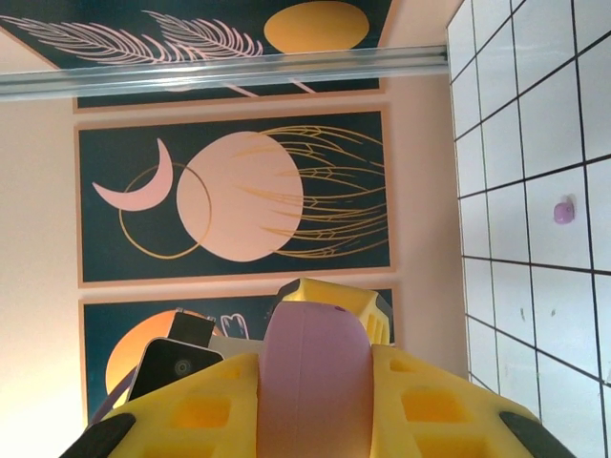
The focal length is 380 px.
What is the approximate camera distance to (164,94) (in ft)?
2.49

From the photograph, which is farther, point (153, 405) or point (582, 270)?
point (582, 270)

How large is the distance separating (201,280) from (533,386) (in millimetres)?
570

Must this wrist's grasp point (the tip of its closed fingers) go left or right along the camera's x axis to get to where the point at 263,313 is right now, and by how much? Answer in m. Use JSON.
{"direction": "left", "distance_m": 0.085}

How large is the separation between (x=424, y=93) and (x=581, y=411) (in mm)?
584

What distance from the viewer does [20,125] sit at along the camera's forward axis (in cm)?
77.5

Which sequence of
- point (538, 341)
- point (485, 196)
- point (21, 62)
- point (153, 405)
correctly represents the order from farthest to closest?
point (21, 62) > point (485, 196) > point (538, 341) > point (153, 405)

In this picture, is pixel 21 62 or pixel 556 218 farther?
pixel 21 62

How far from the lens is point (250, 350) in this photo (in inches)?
8.46

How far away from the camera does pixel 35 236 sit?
0.77 meters

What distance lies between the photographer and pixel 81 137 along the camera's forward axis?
30.17 inches

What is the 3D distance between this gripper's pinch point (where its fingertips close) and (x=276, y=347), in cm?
1.8

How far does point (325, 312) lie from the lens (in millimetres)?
89

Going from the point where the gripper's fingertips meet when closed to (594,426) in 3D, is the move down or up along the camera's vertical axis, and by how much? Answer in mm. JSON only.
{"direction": "down", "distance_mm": 148}

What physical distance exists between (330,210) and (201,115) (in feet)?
1.05

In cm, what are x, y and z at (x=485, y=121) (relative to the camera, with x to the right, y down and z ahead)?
(25.7, -15.9, 53.5)

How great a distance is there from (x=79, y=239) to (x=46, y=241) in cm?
7.3

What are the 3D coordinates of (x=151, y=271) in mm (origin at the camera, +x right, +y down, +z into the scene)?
(-306, 77, 748)

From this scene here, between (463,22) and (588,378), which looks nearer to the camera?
(588,378)

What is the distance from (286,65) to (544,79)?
0.47 metres

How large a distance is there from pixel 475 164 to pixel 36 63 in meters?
0.82

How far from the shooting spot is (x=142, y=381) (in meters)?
0.18

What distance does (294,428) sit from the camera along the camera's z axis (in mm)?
73

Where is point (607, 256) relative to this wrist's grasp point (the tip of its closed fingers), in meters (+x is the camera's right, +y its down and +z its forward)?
(0.261, -0.014, 0.232)

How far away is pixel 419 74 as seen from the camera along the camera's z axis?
0.74m

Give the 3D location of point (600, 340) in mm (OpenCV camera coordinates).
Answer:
(268, 97, 339)

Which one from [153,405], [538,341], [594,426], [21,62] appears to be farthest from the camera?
[21,62]
